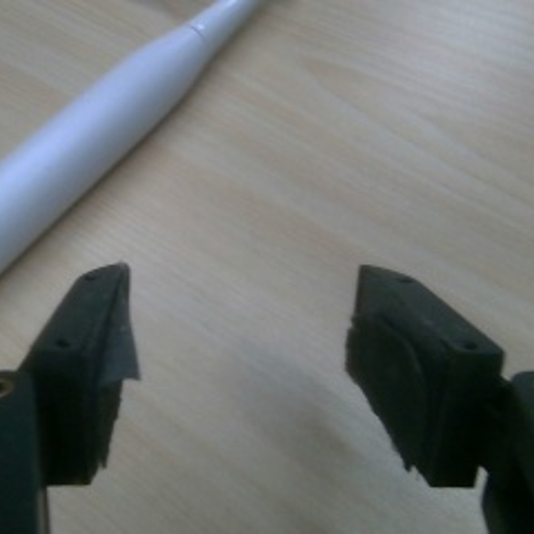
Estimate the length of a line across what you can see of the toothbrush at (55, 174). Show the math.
Physical size ≈ 2.4 cm
Endpoints: (27, 141), (77, 200)
Size in the image = √((77 - 27)² + (200 - 141)²) = 77 px
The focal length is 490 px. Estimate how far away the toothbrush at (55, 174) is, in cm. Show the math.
Distance = focal length · physical size / size in the image = 490 · 2.4 / 77 = 15.3 cm
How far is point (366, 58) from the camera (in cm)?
18.9
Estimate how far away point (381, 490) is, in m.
0.12
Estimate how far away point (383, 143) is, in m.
0.17
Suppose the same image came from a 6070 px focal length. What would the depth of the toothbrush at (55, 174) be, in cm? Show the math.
Distance = focal length · physical size / size in the image = 6070 · 2.4 / 77 = 189.2 cm
